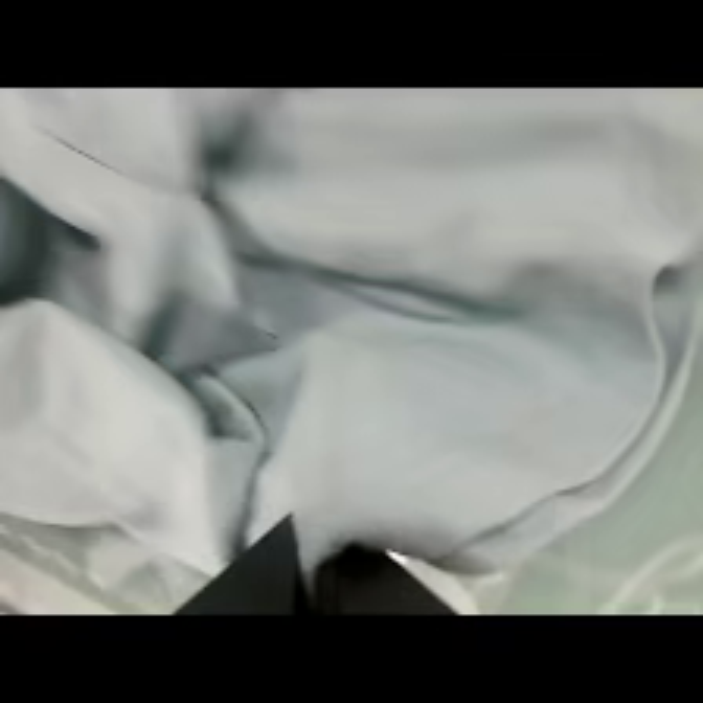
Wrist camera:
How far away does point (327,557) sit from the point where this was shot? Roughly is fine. 6 inches.
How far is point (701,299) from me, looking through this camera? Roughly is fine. 7 inches.
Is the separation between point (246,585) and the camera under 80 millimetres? No.
